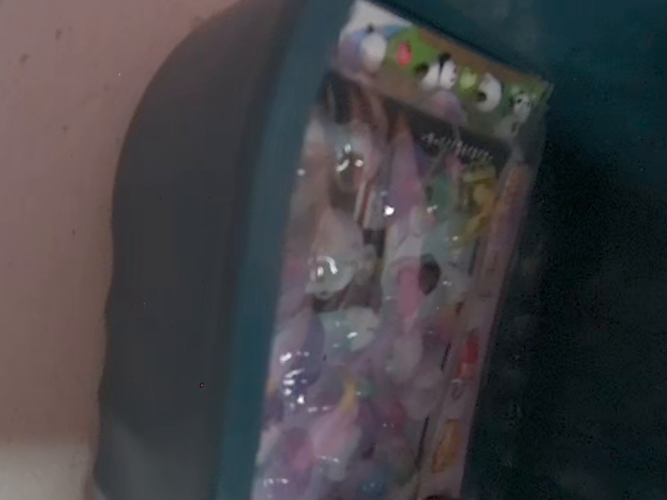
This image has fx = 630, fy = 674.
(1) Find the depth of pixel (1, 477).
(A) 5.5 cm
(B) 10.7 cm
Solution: (B) 10.7 cm
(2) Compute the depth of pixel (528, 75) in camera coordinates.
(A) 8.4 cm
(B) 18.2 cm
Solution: (B) 18.2 cm
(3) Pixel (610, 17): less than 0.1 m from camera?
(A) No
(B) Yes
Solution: (A) No
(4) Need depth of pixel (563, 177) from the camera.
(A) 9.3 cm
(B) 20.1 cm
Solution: (B) 20.1 cm
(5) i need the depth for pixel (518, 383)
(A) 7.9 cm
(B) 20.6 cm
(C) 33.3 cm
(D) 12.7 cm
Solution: (B) 20.6 cm
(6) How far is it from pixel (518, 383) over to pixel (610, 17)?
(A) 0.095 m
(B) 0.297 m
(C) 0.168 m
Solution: (A) 0.095 m
